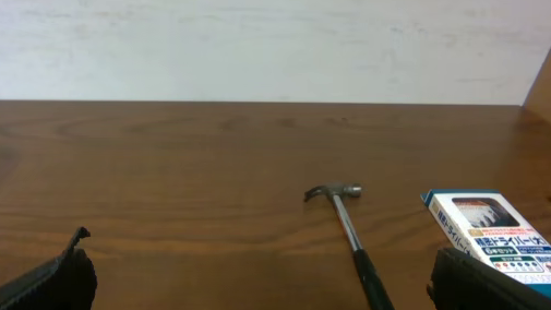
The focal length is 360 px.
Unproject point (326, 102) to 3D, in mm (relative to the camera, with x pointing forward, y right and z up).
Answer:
(628, 89, 93)

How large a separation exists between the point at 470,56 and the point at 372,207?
1.275ft

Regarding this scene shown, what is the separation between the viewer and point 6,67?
0.53 meters

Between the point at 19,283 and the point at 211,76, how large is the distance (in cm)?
53.7

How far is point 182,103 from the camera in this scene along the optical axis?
596 millimetres

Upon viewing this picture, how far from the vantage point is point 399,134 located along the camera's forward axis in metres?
0.55

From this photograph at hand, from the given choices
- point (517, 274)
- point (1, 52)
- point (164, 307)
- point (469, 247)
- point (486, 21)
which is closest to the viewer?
point (164, 307)

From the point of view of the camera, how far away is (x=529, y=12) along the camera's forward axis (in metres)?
0.58

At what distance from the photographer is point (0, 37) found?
1.675 ft

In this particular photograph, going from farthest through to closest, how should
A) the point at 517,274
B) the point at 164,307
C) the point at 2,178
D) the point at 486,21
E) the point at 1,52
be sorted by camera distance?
the point at 486,21 > the point at 1,52 > the point at 2,178 > the point at 517,274 > the point at 164,307

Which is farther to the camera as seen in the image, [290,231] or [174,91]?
[174,91]

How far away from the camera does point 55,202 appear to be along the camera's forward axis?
36.1 centimetres

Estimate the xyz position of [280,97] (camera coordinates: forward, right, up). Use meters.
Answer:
(0.613, 0.009, 0.099)

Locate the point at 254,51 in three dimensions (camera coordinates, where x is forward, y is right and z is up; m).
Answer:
(0.565, -0.034, 0.166)

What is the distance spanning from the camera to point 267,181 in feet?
1.38

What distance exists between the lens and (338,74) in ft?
1.98

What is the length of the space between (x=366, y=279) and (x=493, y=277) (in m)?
0.24

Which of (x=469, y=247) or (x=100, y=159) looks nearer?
(x=469, y=247)

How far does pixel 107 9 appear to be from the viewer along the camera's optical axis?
1.661 ft

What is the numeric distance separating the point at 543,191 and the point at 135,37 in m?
0.59

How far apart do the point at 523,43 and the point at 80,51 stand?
0.73 meters

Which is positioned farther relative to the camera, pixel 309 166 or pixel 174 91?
pixel 174 91

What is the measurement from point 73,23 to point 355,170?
1.515ft
